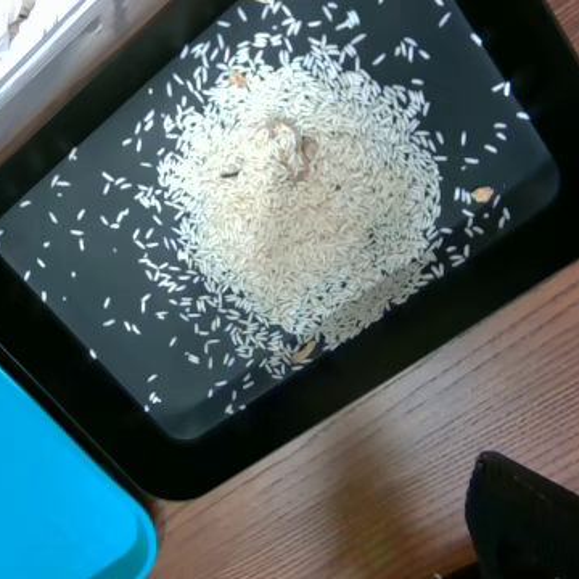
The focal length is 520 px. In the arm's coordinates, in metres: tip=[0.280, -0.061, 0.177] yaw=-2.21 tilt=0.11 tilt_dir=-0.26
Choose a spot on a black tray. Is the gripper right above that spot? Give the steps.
Black tray: at (568, 185)
Spot straight below the gripper: (232, 241)
Offset right in the image ~ 0.160 m
Offset up in the image ~ 0.032 m
Image right, in the arm's axes = (cos(yaw), sin(yaw)) = (cos(-2.21), sin(-2.21)) = (-0.597, -0.803)
Image up, in the arm's axes = (-sin(yaw), cos(yaw)) = (0.803, -0.597)
Move = offset right * image right + offset up * image up = 0.160 * (-0.597, -0.803) + 0.032 * (0.803, -0.597) = (-0.070, -0.148) m
Goal = tip + move = (0.280, -0.061) + (-0.070, -0.148) = (0.210, -0.209) m
Length of the move = sqrt((-0.070)**2 + (-0.148)**2) = 0.164 m
Lined up (within 0.02 m)? 0.164 >= 0.02, so no
